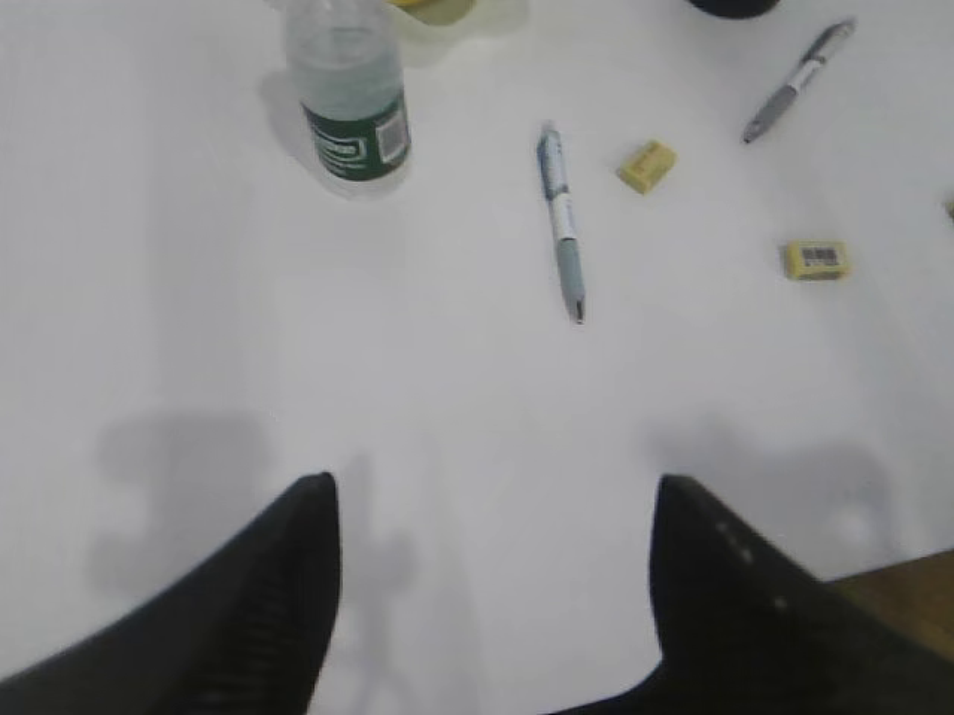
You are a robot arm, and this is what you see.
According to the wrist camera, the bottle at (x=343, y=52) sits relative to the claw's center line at 7.0 centimetres up.
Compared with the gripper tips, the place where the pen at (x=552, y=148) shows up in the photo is higher.
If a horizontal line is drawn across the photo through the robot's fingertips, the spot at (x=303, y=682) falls below it.
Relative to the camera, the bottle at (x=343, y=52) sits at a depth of 36.4 centimetres.
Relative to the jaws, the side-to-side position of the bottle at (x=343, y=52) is 7.0 centimetres left.
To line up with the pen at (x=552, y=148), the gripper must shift right.
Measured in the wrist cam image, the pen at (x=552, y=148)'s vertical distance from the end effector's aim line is 1.4 centimetres up.
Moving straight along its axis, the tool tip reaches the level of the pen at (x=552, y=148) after 37.5 centimetres.
